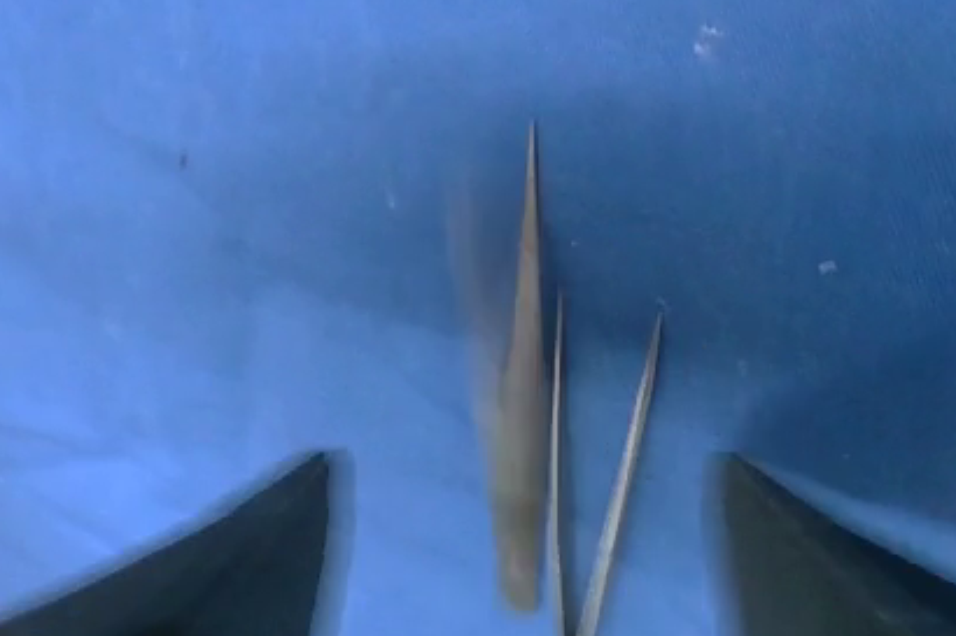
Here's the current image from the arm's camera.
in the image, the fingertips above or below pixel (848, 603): Above.
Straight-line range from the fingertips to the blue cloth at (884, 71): 8.0 cm.
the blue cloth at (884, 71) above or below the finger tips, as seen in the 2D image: Above.
